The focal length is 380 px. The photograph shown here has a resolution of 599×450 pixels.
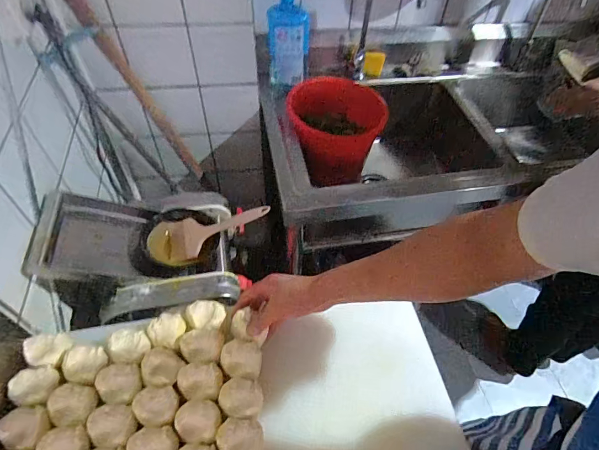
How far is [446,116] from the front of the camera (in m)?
1.284

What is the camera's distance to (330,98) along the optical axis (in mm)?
1081

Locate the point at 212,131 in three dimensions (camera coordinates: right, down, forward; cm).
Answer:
(-24.5, -26.6, 109.9)

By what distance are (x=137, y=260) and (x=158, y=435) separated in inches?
12.78

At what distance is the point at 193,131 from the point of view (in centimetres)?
108.1

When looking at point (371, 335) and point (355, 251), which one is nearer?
point (371, 335)

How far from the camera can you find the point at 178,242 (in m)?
0.761

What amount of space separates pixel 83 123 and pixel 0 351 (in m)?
0.535

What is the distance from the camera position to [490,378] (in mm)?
1395

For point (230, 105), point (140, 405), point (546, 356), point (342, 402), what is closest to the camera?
point (140, 405)

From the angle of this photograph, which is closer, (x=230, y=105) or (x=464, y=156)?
(x=230, y=105)

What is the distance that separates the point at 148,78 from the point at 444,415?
94.9 cm

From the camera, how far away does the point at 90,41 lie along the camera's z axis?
0.829m

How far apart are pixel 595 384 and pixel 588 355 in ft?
0.357

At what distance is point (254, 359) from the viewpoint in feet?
1.804

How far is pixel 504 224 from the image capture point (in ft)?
1.382

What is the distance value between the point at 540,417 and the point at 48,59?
104.1 centimetres

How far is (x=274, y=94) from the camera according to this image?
1.119 meters

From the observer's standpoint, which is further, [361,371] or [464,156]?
[464,156]

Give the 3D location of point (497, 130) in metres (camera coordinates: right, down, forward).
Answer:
(0.720, -0.344, 1.344)

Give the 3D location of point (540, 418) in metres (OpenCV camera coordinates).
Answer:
(0.338, 0.271, 0.516)

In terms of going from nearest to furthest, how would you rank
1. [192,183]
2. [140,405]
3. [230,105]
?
1. [140,405]
2. [230,105]
3. [192,183]

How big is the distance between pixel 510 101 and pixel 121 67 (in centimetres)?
120.7
